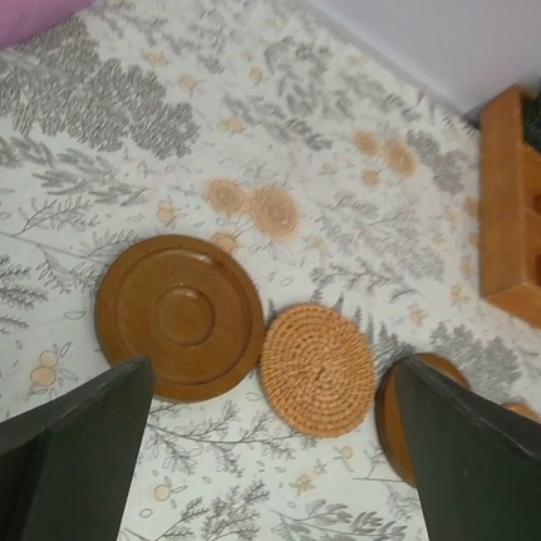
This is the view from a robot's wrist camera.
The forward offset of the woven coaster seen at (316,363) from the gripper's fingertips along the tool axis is 11.2 cm.
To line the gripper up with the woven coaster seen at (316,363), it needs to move 2.6 cm right.
